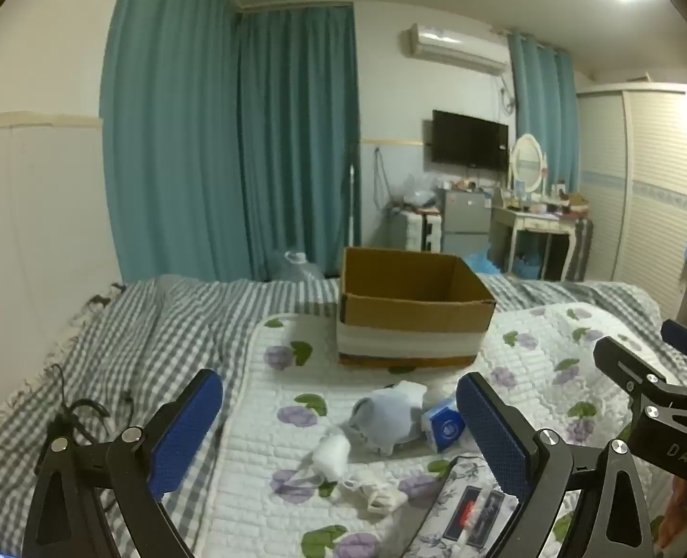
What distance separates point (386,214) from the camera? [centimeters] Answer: Roughly 221 centimeters.
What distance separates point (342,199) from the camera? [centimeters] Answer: Roughly 221 centimeters.
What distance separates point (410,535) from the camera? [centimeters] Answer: Roughly 18 centimeters.
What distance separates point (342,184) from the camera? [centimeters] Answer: Roughly 218 centimeters.
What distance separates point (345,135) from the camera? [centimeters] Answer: Roughly 206 centimeters.
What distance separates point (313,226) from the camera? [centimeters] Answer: Roughly 222 centimeters.
